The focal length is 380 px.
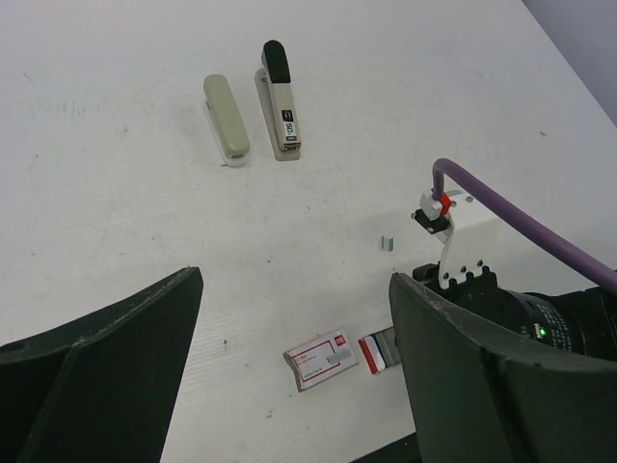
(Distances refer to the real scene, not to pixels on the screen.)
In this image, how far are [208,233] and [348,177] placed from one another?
0.194 metres

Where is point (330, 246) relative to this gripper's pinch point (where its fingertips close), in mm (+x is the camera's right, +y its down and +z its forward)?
(33, -5, 296)

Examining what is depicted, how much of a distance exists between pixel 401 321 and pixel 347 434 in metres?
0.287

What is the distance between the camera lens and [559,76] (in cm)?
70.6

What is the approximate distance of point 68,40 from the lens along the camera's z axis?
476 millimetres

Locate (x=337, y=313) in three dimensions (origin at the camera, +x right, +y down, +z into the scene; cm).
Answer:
(3.4, 8.5, 41.3)

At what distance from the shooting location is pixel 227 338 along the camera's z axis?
0.376m

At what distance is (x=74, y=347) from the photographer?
0.073 m

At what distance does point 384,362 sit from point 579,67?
2.463 feet

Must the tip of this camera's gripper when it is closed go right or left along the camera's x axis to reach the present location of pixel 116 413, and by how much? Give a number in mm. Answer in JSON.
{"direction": "left", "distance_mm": 39}

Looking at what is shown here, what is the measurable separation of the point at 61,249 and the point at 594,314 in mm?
434

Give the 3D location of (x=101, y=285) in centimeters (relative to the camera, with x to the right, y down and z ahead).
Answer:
(-20.1, 4.9, 36.8)

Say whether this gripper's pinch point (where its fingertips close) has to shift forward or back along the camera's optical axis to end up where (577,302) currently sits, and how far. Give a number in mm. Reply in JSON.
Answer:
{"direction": "forward", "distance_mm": 53}

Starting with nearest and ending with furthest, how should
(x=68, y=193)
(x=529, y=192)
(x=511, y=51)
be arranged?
1. (x=68, y=193)
2. (x=529, y=192)
3. (x=511, y=51)

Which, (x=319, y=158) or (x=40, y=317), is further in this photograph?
(x=319, y=158)

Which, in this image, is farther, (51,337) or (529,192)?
(529,192)

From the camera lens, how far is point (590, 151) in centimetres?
63.4

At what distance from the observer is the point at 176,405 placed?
1.123 feet

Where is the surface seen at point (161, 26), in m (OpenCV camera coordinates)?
(-0.202, -0.292, 0.523)

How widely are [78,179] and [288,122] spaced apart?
9.55 inches

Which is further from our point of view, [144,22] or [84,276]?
[144,22]

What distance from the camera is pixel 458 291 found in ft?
0.997

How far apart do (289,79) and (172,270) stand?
0.889 ft

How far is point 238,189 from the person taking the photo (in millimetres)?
448

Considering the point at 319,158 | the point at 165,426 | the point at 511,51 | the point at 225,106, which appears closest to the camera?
the point at 165,426

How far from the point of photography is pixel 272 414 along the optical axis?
358 millimetres

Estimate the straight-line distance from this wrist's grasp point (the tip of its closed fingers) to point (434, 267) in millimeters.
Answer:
204
